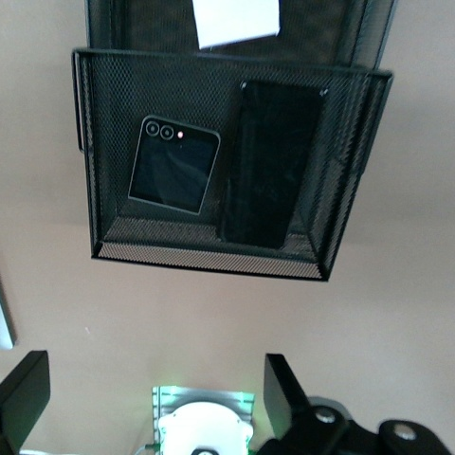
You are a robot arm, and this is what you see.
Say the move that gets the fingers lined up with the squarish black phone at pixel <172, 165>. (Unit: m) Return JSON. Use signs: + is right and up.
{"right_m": 0.00, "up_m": 0.10}
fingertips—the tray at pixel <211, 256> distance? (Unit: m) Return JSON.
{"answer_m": 0.23}
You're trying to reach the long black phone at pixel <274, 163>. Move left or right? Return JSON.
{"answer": "right"}
